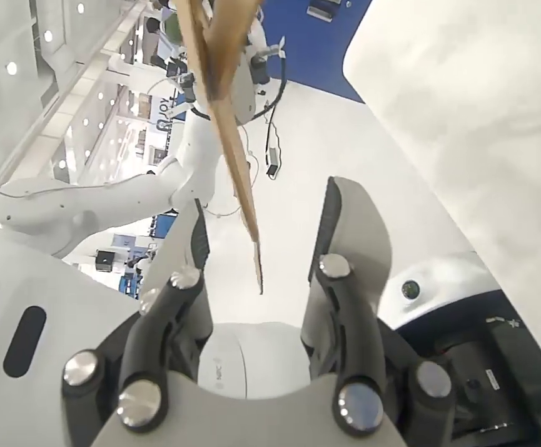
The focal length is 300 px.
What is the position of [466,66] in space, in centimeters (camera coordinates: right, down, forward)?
(23.9, -18.8, 35.6)

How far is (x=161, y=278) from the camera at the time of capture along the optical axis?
3.72 inches

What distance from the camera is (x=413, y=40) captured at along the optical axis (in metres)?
0.441

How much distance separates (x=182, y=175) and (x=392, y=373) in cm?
55.3

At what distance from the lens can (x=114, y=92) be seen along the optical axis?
540.6 cm

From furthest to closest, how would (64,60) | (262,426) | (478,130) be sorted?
(64,60), (478,130), (262,426)

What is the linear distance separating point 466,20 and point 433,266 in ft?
1.815

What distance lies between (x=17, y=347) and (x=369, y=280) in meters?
0.327

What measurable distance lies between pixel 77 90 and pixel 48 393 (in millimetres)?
6212

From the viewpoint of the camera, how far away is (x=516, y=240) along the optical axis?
0.954 ft

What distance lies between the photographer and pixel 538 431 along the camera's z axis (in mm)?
575

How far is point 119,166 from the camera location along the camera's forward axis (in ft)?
18.501

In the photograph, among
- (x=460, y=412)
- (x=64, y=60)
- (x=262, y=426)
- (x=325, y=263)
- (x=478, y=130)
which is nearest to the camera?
(x=262, y=426)

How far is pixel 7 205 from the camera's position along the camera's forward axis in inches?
15.02

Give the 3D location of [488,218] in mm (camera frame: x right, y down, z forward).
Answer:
(225, -5, 317)

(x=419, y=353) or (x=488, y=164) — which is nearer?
(x=488, y=164)

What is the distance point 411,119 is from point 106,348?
46.3 cm

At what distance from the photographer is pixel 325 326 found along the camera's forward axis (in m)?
0.084

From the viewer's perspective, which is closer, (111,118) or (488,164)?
(488,164)

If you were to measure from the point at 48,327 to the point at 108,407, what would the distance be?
1.000 feet

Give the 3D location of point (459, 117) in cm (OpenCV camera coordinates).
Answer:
(22.8, -12.6, 35.9)

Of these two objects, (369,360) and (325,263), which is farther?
(325,263)

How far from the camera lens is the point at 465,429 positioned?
2.240 feet
